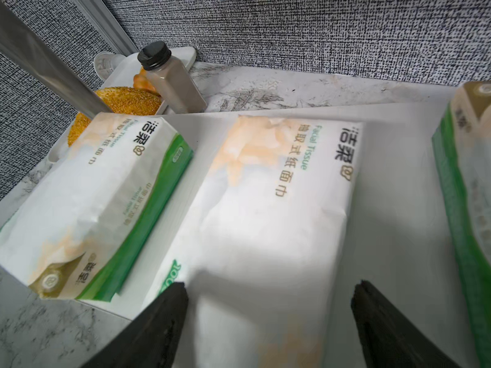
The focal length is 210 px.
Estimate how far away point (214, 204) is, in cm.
11.4
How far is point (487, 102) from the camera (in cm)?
10.5
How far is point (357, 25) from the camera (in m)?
0.29
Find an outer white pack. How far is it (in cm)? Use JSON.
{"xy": [254, 252], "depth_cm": 9.7}
